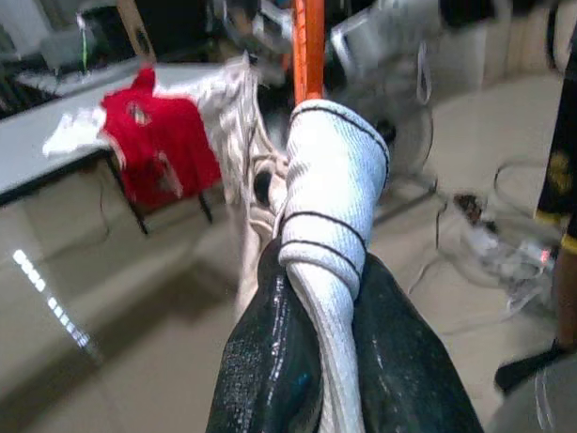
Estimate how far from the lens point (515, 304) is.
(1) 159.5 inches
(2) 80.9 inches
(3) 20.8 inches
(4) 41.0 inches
(4)
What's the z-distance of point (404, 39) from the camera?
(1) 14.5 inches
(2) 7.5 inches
(1)
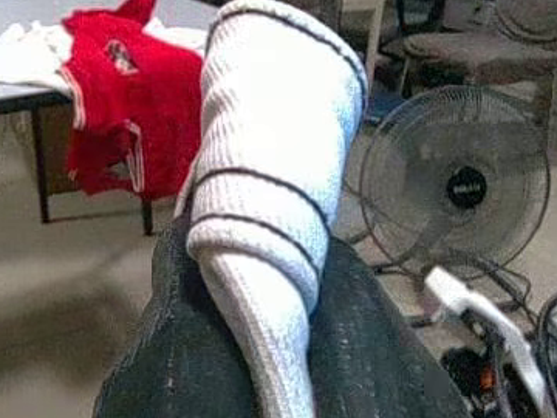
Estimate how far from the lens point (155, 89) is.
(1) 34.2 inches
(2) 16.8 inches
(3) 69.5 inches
(1)
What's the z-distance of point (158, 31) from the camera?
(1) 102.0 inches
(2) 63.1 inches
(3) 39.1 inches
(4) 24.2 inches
(3)
